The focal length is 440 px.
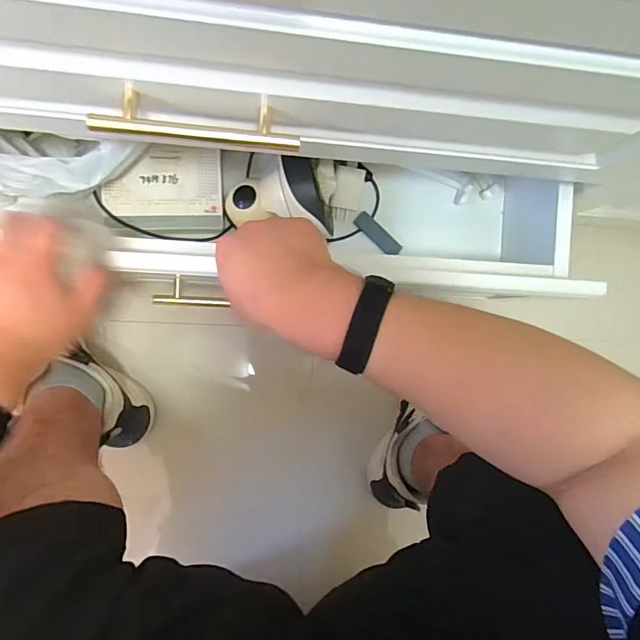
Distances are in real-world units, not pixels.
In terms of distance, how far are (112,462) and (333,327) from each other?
34.07 inches

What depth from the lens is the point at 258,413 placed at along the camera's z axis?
3.293ft

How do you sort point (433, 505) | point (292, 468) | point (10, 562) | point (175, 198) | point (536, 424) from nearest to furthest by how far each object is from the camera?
point (536, 424)
point (10, 562)
point (433, 505)
point (175, 198)
point (292, 468)

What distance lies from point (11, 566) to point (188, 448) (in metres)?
0.705

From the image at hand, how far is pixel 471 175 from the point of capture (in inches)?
24.51

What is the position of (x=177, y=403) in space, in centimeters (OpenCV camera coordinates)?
(-33.1, 19.4, 103.1)

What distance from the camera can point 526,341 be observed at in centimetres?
28.7

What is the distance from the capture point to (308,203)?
0.504 meters

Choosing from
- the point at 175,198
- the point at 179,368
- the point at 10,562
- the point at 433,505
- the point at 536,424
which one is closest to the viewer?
the point at 536,424

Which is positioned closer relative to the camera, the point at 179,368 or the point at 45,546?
the point at 45,546

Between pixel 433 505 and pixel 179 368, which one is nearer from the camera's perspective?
pixel 433 505

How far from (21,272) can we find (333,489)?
28.21 inches

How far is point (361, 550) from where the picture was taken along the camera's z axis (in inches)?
32.62

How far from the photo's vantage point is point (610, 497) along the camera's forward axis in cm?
25.3

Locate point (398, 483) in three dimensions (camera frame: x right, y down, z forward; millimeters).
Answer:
(117, 244, 660)

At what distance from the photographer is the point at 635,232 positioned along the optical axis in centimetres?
76.5

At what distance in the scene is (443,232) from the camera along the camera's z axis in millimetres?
706

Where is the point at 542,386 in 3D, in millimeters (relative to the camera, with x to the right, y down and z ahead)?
(135, 41, 270)

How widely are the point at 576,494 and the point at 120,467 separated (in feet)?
3.109

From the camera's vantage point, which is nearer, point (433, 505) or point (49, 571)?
point (49, 571)

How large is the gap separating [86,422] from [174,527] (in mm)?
550

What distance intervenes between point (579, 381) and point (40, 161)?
0.516 metres

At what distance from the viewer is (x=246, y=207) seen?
529 millimetres
